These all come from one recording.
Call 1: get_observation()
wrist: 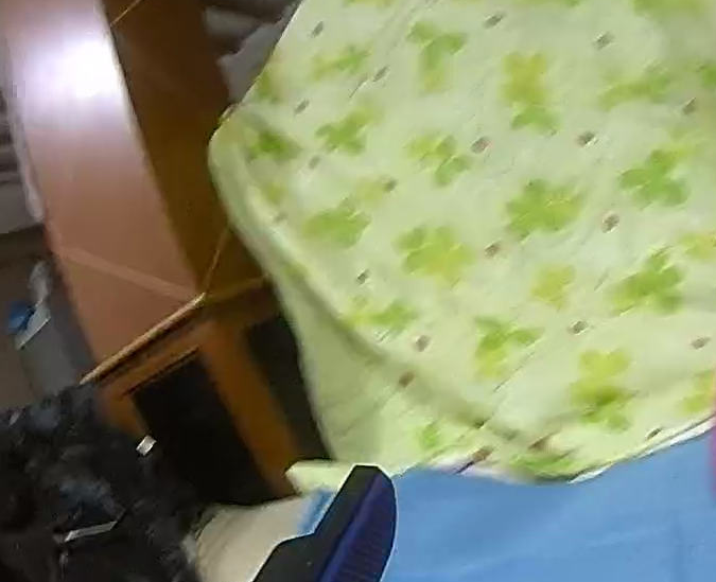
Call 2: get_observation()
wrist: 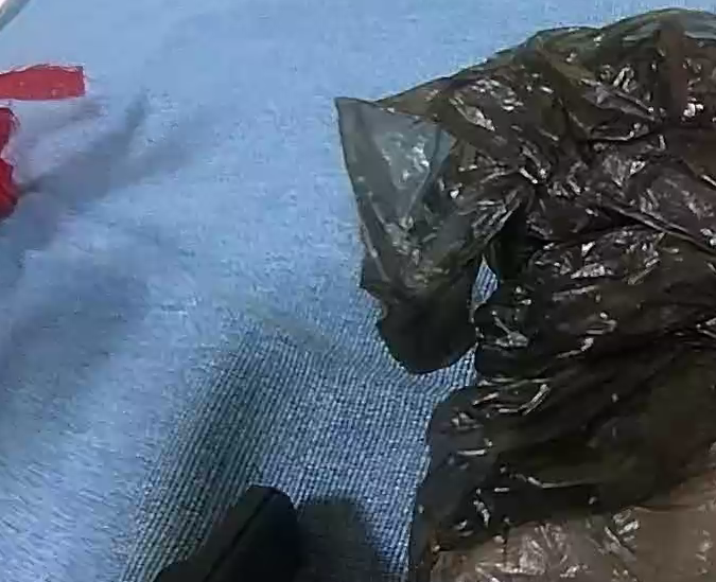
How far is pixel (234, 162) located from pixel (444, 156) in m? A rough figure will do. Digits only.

0.1

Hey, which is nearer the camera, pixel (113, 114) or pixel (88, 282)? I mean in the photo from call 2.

pixel (88, 282)

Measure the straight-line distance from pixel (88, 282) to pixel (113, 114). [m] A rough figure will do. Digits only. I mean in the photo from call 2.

0.1

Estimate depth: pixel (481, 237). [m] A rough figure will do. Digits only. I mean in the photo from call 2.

0.1

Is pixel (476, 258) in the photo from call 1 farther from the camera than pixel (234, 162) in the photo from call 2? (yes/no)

Yes

